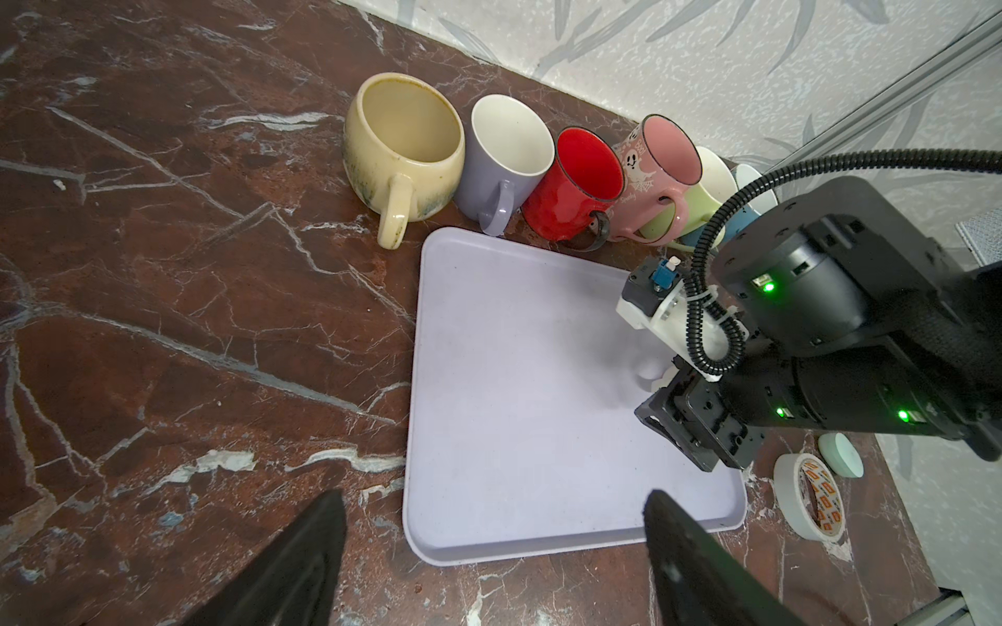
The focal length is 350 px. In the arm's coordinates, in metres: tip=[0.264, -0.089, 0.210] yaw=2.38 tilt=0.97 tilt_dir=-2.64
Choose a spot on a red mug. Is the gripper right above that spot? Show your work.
Red mug: at (582, 170)
Where the gripper would land: (383, 498)
Offset right in the picture ≈ 0.171 m
Offset up in the picture ≈ 0.314 m
Picture right, in the arm's axes = (cos(yaw), sin(yaw)) = (cos(2.38), sin(2.38)) = (-0.724, 0.690)
Picture up, in the arm's axes = (-sin(yaw), cos(yaw)) = (-0.690, -0.724)
Move = offset right · picture right + offset up · picture up = 0.171 · (-0.724, 0.690) + 0.314 · (-0.690, -0.724) = (-0.340, -0.109) m
New position = tip + move = (0.264, -0.089) + (-0.340, -0.109) = (-0.076, -0.198) m
Length of the move = √((-0.340)² + (-0.109)²) = 0.357 m
Lined up (within 0.02 m)? 0.357 ≥ 0.02, so no
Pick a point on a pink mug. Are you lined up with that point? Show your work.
Pink mug: at (659, 183)
Where the gripper would land: (383, 498)
Offset right in the picture ≈ 0.228 m
Offset up in the picture ≈ 0.275 m
Picture right, in the arm's axes = (cos(yaw), sin(yaw)) = (cos(2.38), sin(2.38)) = (-0.724, 0.690)
Picture up, in the arm's axes = (-sin(yaw), cos(yaw)) = (-0.690, -0.724)
Move = offset right · picture right + offset up · picture up = 0.228 · (-0.724, 0.690) + 0.275 · (-0.690, -0.724) = (-0.355, -0.042) m
New position = tip + move = (0.264, -0.089) + (-0.355, -0.042) = (-0.091, -0.131) m
Length of the move = √((-0.355)² + (-0.042)²) = 0.357 m
Lined up (within 0.02 m)? 0.357 ≥ 0.02, so no
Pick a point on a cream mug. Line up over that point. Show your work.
Cream mug: at (405, 140)
Where the gripper would land: (383, 498)
Offset right in the picture ≈ -0.023 m, ignoring height (the point only appears right of the landing spot because of the viewpoint)
Offset up in the picture ≈ 0.286 m
Picture right, in the arm's axes = (cos(yaw), sin(yaw)) = (cos(2.38), sin(2.38)) = (-0.724, 0.690)
Picture up, in the arm's axes = (-sin(yaw), cos(yaw)) = (-0.690, -0.724)
Move = offset right · picture right + offset up · picture up = -0.023 · (-0.724, 0.690) + 0.286 · (-0.690, -0.724) = (-0.181, -0.223) m
New position = tip + move = (0.264, -0.089) + (-0.181, -0.223) = (0.083, -0.312) m
Length of the move = √((-0.181)² + (-0.223)²) = 0.287 m
Already lined up (within 0.02 m)? 0.287 ≥ 0.02, so no
